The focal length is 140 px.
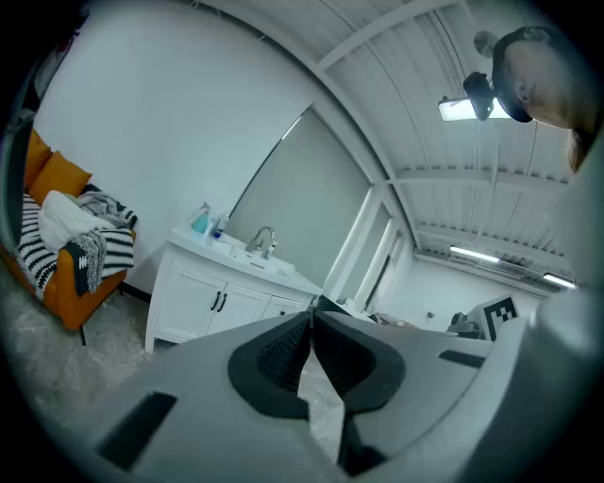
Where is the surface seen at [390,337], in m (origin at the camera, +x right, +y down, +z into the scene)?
(0.045, 0.052, 0.061)

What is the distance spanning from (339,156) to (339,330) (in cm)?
215.7

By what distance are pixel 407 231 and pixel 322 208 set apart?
2774 millimetres

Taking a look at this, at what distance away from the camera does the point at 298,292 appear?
3.151 feet

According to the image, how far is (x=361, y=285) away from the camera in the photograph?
2.715 metres

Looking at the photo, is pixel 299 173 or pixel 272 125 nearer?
pixel 272 125

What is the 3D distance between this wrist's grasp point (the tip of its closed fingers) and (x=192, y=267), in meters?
0.732

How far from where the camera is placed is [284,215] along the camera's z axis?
152.5cm

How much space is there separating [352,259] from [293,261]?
36.38 inches

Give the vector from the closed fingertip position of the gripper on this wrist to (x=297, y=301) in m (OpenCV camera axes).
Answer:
(-0.064, 0.381, 0.868)

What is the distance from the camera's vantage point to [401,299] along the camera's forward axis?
3.670m

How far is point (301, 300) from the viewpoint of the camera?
0.992 m

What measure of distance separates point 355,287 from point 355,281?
0.132 metres

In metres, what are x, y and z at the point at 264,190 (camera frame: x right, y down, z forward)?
(-0.408, -0.510, 1.349)

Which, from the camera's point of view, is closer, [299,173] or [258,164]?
[258,164]

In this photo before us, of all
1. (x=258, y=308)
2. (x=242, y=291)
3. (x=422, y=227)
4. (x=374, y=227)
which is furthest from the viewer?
(x=422, y=227)

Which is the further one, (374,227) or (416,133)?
(374,227)

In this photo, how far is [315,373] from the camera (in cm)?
106.6

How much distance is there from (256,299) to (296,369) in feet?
2.699

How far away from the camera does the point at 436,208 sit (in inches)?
90.26

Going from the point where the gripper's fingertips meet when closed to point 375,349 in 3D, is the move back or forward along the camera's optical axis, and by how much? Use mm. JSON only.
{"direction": "back", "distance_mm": 57}

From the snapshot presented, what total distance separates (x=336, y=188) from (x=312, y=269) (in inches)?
45.69

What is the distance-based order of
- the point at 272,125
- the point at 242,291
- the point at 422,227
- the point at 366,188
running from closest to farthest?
1. the point at 242,291
2. the point at 272,125
3. the point at 366,188
4. the point at 422,227

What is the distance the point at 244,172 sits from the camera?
3.422 feet

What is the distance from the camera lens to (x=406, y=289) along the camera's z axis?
3.709 meters

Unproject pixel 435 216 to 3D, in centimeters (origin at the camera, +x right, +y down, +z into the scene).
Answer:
(287.0, -54.4, 249.1)

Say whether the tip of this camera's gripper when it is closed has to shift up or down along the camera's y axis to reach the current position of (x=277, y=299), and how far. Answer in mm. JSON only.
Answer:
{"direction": "down", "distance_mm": 330}
